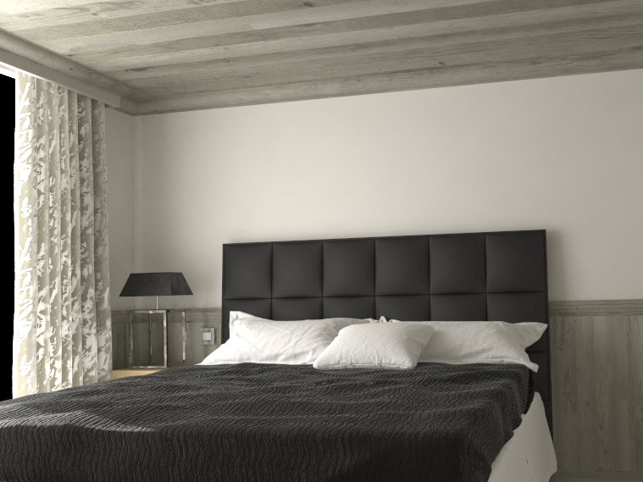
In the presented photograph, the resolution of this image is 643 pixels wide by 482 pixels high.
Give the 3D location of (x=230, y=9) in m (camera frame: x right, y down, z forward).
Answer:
(-0.48, -1.26, 4.16)

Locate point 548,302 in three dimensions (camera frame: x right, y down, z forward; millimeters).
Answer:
(1541, 420, 4891)

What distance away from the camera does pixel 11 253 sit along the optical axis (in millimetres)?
5061

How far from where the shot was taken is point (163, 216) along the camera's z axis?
604 cm

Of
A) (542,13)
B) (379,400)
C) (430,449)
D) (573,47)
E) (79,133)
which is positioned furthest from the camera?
(79,133)

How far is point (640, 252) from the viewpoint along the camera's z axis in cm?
473

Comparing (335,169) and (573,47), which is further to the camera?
(335,169)

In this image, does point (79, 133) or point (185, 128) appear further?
point (185, 128)

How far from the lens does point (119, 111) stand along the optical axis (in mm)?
6031

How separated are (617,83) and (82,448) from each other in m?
3.99

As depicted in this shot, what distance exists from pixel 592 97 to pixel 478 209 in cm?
109

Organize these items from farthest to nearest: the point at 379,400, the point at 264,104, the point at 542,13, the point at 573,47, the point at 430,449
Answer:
1. the point at 264,104
2. the point at 573,47
3. the point at 542,13
4. the point at 379,400
5. the point at 430,449

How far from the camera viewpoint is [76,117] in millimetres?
5355

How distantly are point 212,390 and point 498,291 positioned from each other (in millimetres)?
2246

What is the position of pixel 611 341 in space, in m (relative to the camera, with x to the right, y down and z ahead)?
(1.94, 0.67, 4.76)

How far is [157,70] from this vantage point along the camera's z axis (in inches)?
208

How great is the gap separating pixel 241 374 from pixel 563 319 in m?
2.21

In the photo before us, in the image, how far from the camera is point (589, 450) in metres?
4.77

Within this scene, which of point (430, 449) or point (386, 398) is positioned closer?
point (430, 449)

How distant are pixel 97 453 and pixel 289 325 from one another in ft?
7.89

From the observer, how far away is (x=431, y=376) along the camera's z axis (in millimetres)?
3601

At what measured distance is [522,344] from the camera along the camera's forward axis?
4.65 meters

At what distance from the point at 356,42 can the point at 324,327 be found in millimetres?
1845
